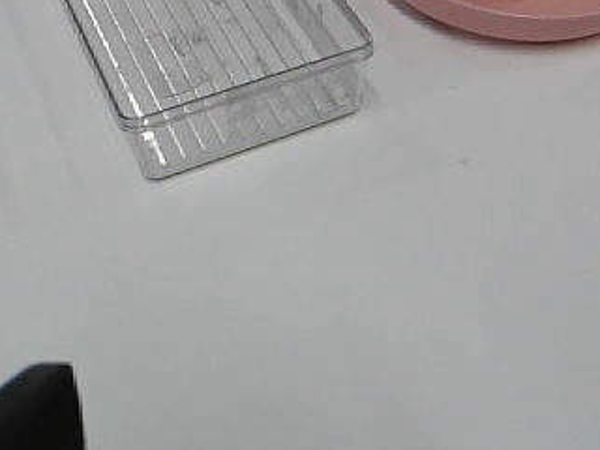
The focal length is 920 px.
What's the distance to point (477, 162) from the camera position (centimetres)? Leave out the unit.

47.6

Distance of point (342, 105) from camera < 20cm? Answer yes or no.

No.

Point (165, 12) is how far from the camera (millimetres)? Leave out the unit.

555

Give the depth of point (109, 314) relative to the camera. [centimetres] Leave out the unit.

42.6

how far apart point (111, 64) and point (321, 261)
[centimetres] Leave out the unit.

18.3

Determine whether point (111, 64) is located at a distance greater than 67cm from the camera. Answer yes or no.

No.

